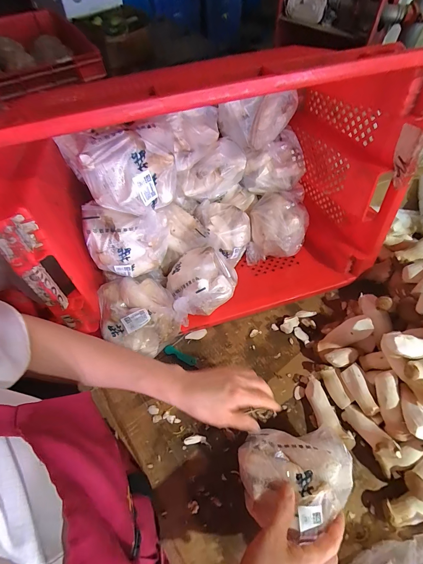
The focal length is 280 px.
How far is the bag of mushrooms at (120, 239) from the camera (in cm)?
50.8
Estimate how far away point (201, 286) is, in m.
0.517
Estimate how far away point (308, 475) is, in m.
0.348
